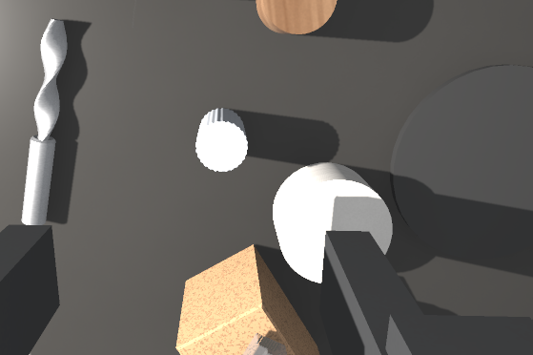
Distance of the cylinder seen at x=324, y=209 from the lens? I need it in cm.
approx. 17.7 cm
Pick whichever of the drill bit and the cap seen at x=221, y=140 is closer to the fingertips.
the cap
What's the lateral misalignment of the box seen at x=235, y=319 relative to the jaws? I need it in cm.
right 1.2 cm
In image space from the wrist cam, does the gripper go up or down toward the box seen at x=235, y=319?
down
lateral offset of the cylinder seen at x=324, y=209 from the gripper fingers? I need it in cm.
right 4.6 cm
